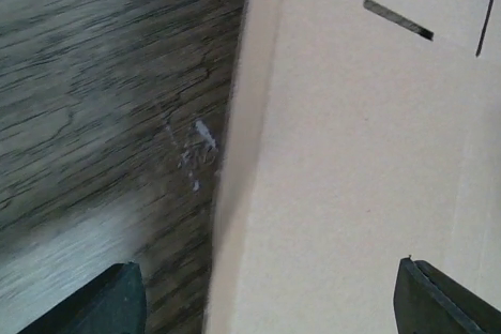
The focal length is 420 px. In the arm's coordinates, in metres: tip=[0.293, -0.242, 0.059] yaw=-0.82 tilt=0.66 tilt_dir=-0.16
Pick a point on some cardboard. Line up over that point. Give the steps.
Cardboard: at (385, 143)
Where the gripper would land: (186, 232)
Offset right in the image: about 0.092 m
Offset up in the image: about 0.026 m
Image right, in the arm's axes = (cos(yaw), sin(yaw)) = (cos(-0.82), sin(-0.82)) = (0.682, -0.731)
Image up, in the arm's axes = (-sin(yaw), cos(yaw)) = (0.731, 0.682)
Move = offset right * image right + offset up * image up = 0.092 * (0.682, -0.731) + 0.026 * (0.731, 0.682) = (0.082, -0.050) m
Goal = tip + move = (0.293, -0.242) + (0.082, -0.050) = (0.375, -0.292) m
Length of the move = sqrt(0.082^2 + (-0.050)^2) = 0.096 m
Lined up already (within 0.02 m)? 0.096 >= 0.02, so no
